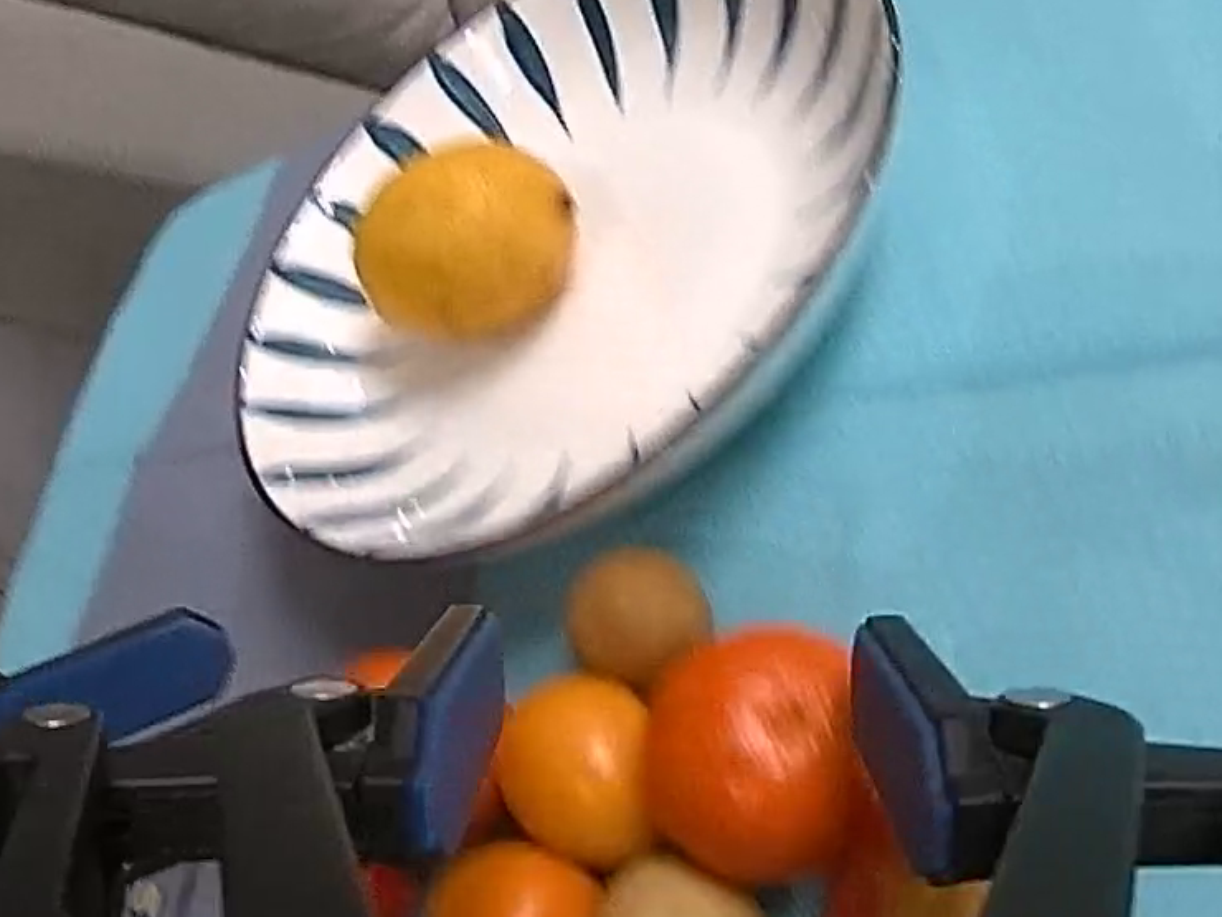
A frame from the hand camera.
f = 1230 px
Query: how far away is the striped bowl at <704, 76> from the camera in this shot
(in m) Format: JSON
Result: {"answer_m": 0.305}
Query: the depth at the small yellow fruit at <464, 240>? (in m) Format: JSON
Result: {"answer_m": 0.263}
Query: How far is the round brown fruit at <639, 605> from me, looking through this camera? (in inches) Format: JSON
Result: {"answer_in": 8.1}
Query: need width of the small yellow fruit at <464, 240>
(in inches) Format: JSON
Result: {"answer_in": 2.0}
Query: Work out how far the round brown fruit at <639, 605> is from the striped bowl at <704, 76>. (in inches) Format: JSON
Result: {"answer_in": 5.9}
